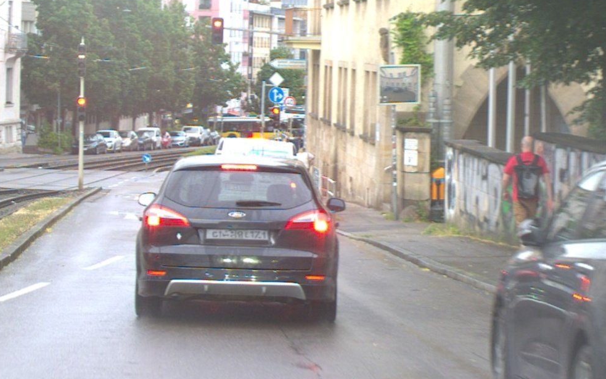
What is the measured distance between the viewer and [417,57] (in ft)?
165

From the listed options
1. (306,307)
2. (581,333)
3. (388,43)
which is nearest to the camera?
(581,333)

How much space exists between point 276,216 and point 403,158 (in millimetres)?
36125

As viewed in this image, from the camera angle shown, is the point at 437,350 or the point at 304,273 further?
the point at 304,273

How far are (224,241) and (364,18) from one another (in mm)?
46871

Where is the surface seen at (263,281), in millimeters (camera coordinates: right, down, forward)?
(-331, 759, 17630)

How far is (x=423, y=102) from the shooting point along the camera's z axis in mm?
48640

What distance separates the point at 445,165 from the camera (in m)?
48.4

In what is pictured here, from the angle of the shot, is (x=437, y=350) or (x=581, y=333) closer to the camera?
(x=581, y=333)

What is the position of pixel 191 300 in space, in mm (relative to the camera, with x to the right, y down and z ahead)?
(-972, 964, 18393)

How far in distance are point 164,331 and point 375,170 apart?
1680 inches

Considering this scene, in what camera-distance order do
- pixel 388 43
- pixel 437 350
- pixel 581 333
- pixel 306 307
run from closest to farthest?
1. pixel 581 333
2. pixel 437 350
3. pixel 306 307
4. pixel 388 43

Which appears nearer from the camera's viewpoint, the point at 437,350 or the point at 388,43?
the point at 437,350

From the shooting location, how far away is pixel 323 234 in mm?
17764

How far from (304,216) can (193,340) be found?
156 cm

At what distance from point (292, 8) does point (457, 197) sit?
3034cm

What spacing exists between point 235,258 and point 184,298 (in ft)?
1.88

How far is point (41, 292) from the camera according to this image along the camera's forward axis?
71.9ft

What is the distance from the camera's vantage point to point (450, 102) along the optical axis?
161 feet

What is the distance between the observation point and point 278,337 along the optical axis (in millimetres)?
17351

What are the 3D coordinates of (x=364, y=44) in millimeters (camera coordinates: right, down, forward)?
(1845, -4364, 64198)

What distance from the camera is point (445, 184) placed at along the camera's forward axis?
48477 millimetres

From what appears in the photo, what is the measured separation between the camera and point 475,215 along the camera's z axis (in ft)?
134
